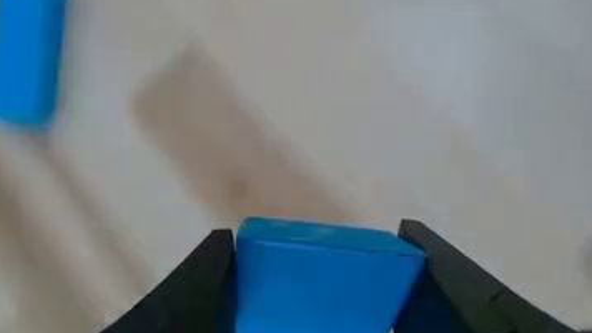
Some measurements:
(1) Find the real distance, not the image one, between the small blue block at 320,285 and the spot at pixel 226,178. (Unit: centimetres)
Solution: ~12.0 cm
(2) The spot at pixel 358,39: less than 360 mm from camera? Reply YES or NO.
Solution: YES
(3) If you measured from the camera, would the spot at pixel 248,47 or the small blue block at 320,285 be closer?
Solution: The small blue block at 320,285, I think.
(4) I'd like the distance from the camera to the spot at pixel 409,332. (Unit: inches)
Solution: Approximately 3.2 in.
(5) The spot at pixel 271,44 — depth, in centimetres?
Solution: Its depth is about 20.9 cm.
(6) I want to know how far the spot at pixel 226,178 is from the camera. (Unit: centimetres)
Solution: About 20.7 cm from the camera.
